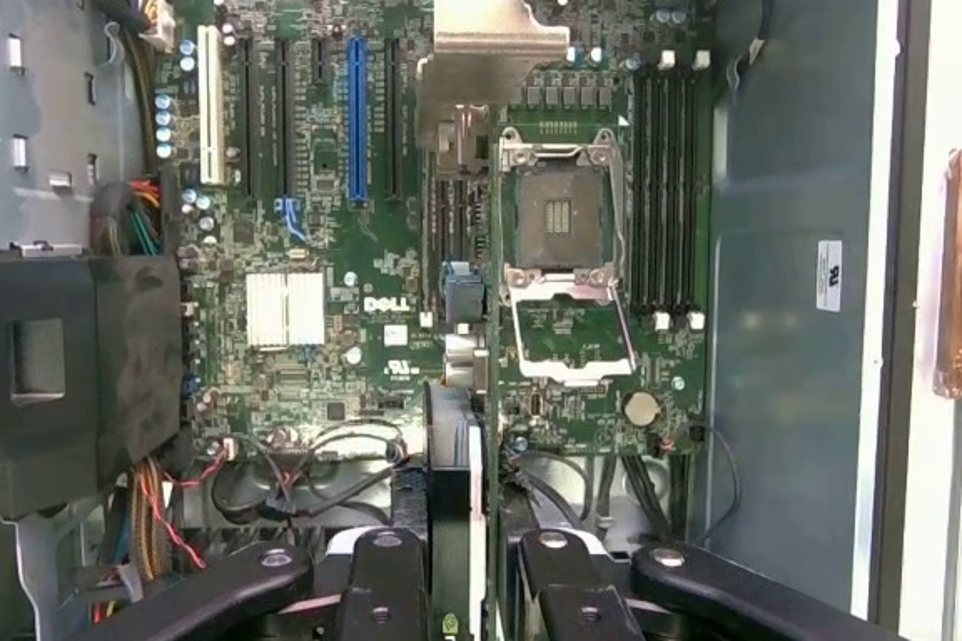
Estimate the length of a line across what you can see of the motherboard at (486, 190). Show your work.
True size ≈ 30.8 cm
Opposite edges: (173, 188), (707, 193)
Size in the image = √((707 − 173)² + (193 − 188)²) = 534 px
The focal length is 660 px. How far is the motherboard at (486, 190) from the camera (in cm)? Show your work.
Distance from the camera = focal length × true size / size in the image = 660 × 30.8 / 534 = 38.1 cm
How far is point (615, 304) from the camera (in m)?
0.386
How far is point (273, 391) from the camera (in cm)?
38.5
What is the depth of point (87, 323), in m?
0.262
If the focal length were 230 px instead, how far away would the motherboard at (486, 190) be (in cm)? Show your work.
Distance from the camera = focal length × true size / size in the image = 230 × 30.8 / 534 = 13.3 cm
